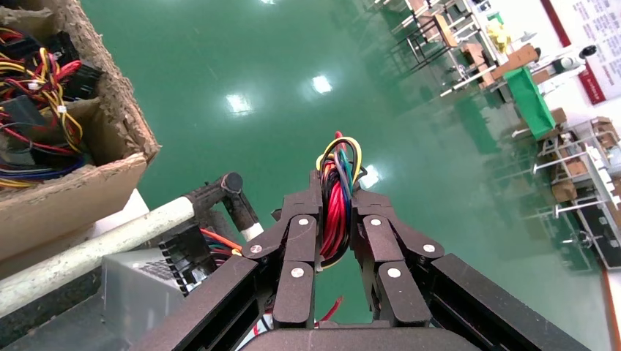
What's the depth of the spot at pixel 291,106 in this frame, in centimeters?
Estimated at 200.2 cm.
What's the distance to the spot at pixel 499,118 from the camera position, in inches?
It's 216.9 in away.
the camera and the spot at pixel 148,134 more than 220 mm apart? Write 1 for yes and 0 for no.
1
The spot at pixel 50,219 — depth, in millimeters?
Depth: 295 mm.
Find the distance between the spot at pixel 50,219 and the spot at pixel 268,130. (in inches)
Looks like 60.7 in.
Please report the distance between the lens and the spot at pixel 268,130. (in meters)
Estimated at 1.805 m.
